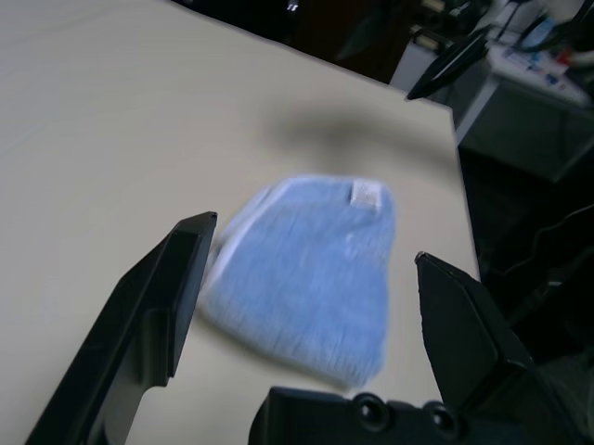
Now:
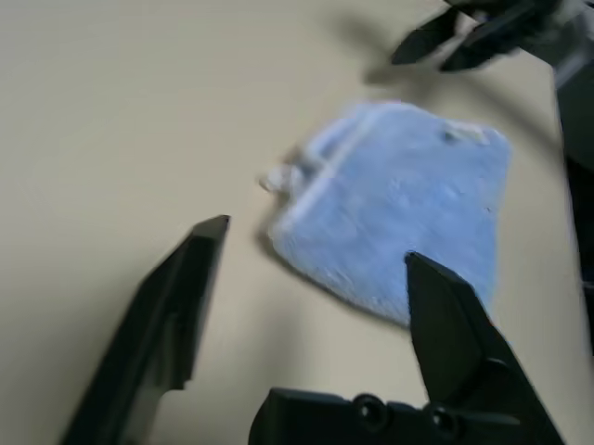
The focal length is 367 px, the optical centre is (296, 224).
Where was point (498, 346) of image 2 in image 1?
on the gripper
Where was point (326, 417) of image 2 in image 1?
on the gripper
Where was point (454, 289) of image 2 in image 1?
on the gripper
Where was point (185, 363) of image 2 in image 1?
on the gripper
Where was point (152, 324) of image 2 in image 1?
on the gripper
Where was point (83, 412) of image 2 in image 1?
on the gripper
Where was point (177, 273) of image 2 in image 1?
on the gripper
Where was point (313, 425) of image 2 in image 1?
on the gripper
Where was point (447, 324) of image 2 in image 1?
on the gripper
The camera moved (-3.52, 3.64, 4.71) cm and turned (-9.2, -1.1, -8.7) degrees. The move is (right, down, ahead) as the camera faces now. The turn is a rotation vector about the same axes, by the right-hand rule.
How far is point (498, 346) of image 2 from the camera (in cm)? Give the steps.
In image 1: it moves with the camera, so can't triangulate
Depth by eye ~ 8.6 cm
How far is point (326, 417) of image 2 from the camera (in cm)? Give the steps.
In image 1: it moves with the camera, so can't triangulate
Depth by eye ~ 6.2 cm
